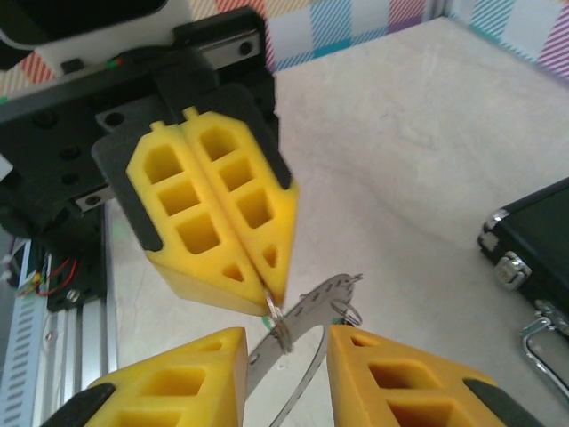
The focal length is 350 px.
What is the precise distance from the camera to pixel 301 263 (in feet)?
1.350

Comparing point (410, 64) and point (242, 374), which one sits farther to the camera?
point (410, 64)

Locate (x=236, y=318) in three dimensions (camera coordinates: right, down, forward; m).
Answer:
(-0.048, 0.113, 0.383)

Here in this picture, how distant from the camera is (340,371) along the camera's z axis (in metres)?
0.076

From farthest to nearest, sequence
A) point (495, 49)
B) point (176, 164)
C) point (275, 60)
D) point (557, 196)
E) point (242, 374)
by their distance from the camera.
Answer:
point (275, 60), point (495, 49), point (557, 196), point (176, 164), point (242, 374)

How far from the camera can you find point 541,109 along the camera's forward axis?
505mm

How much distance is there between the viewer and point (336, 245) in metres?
0.420

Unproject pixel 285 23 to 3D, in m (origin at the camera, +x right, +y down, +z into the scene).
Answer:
(0.011, -0.372, 0.676)

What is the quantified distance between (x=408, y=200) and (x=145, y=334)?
1.156 feet

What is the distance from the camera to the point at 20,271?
47.3cm

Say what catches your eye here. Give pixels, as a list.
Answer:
- keyring [307, 307]

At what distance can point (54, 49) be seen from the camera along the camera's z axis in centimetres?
11.0

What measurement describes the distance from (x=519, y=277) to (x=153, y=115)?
352 mm

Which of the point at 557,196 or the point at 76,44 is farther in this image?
the point at 557,196

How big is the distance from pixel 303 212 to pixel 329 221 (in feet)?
0.122

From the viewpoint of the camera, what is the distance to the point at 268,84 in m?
0.151

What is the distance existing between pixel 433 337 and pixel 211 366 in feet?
1.074

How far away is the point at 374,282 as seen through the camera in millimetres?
384
